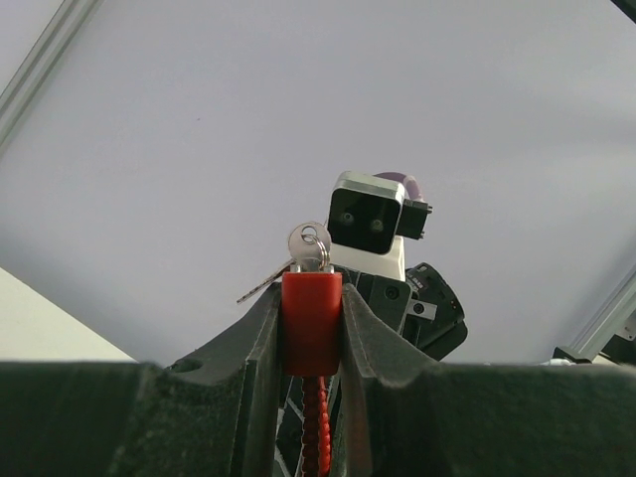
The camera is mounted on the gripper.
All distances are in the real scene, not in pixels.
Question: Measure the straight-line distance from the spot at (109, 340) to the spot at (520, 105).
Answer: approx 0.805 m

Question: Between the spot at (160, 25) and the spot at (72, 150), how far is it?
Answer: My estimate is 0.256 m.

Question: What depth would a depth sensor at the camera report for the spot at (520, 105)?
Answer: The spot at (520, 105) sits about 0.625 m away.

